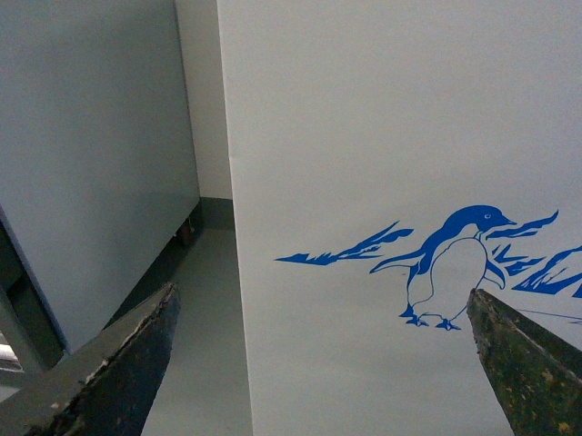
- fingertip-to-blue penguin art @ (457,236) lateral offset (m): right 0.124
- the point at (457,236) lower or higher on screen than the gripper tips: higher
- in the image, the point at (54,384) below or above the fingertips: below
